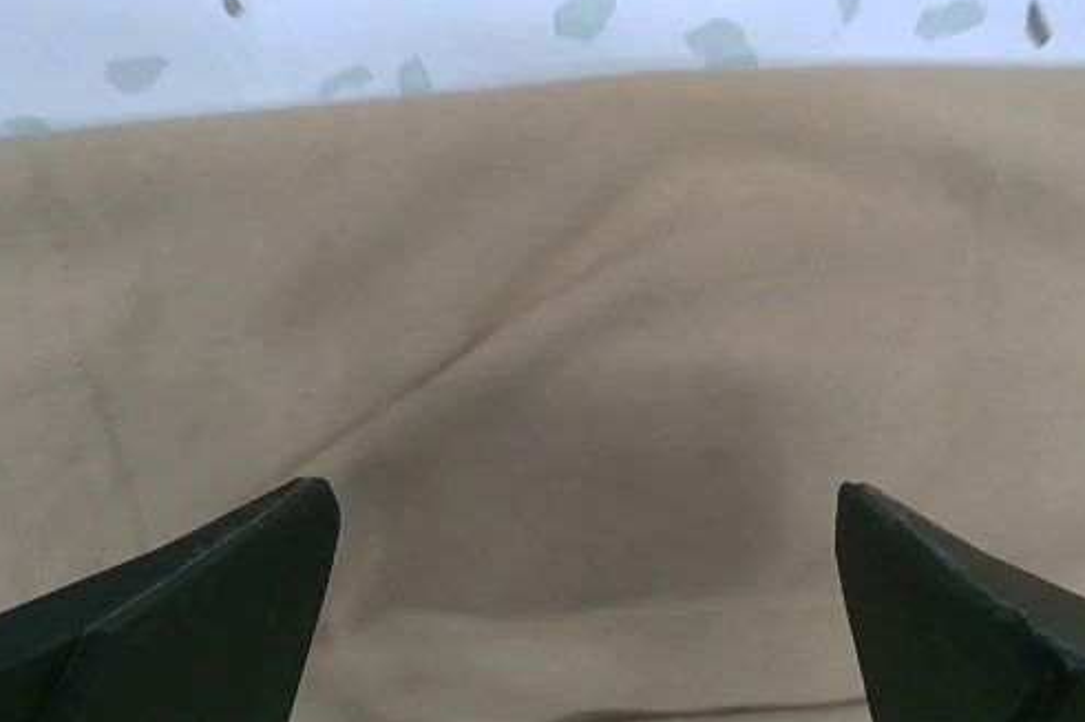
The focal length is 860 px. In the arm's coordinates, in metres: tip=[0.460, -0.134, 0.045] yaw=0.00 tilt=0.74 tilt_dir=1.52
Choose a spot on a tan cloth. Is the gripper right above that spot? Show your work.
Tan cloth: at (584, 336)
Spot straight below the gripper: (582, 461)
Error right in the image ~ 0.000 m
Error up in the image ~ 0.027 m
Image right, in the arm's axes = (cos(yaw), sin(yaw)) = (cos(0.00), sin(0.00)) = (1.000, 0.000)
Image up, in the arm's axes = (-sin(yaw), cos(yaw)) = (0.000, 1.000)
Move = error right * image right + error up * image up = 0.000 * (1.000, 0.000) + 0.027 * (0.000, 1.000) = (0.000, 0.027) m
Target = tip + move = (0.460, -0.134) + (0.000, 0.027) = (0.460, -0.107) m
Length of the move = sqrt(0.000**2 + 0.027**2) = 0.027 m
Lined up (within 0.02 m)? 0.027 >= 0.02, so no
